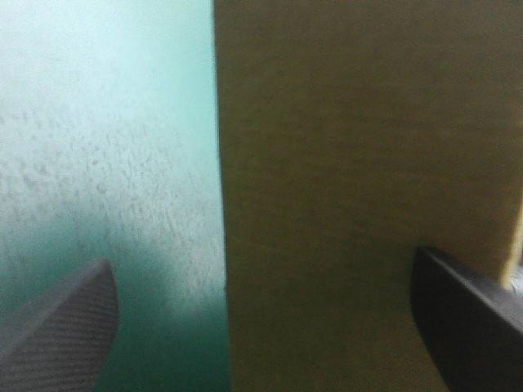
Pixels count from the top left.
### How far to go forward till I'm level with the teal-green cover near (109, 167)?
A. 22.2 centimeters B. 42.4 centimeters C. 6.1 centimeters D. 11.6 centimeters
A

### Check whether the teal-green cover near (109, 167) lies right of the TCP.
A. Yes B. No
B

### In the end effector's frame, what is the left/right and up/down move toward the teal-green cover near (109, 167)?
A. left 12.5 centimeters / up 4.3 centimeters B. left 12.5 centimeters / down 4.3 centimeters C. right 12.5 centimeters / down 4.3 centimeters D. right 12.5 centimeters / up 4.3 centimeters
B

